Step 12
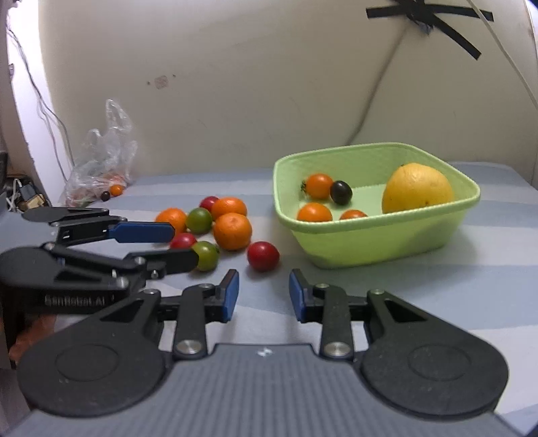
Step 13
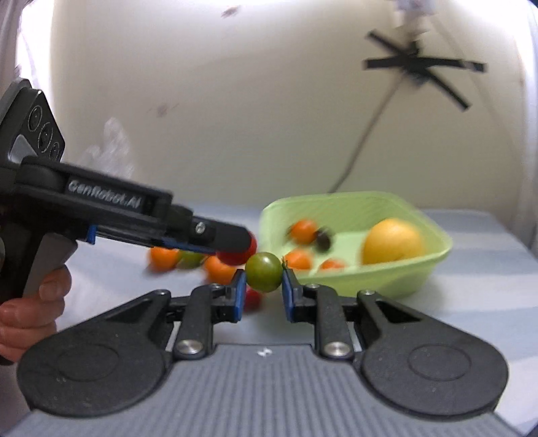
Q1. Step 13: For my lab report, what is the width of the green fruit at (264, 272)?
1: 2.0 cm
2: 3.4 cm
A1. 1

